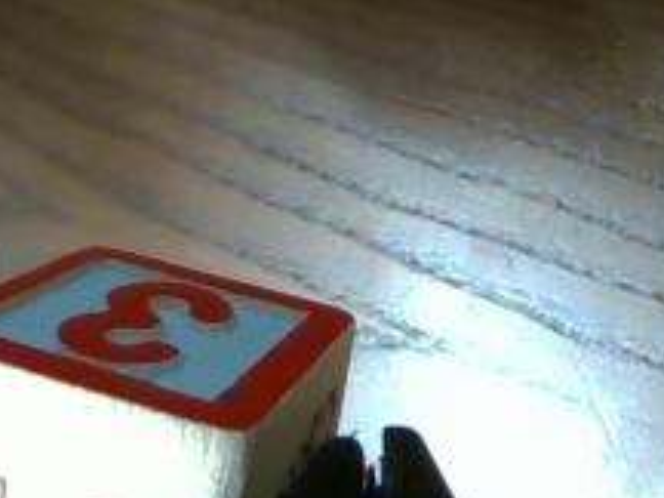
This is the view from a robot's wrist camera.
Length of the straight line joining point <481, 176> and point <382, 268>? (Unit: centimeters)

2.5 centimeters

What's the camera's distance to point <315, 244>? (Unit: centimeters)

18.2 centimeters

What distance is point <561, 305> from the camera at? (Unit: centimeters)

16.5 centimeters

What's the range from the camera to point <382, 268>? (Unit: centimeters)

17.8 centimeters

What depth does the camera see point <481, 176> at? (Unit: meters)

0.166 meters

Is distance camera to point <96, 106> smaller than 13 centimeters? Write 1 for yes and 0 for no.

0

